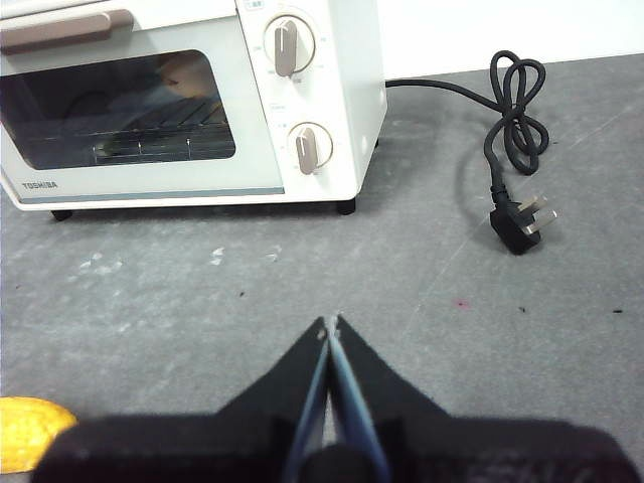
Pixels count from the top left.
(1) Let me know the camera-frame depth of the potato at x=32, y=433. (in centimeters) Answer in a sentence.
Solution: The potato at x=32, y=433 has a depth from the camera of 23.2 cm.
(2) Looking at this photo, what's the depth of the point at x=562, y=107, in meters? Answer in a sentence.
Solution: The point at x=562, y=107 appears at a camera distance of 0.533 m.
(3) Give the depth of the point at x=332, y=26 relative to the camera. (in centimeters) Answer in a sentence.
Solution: In this image, the depth of the point at x=332, y=26 is roughly 30.8 cm.
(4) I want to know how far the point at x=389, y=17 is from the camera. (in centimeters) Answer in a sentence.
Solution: The range from the camera to the point at x=389, y=17 is 68.6 cm.
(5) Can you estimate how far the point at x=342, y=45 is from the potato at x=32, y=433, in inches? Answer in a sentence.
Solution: From the potato at x=32, y=433 to the point at x=342, y=45 it is 12.1 in.
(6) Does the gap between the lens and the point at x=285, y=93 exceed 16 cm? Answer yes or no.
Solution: Yes
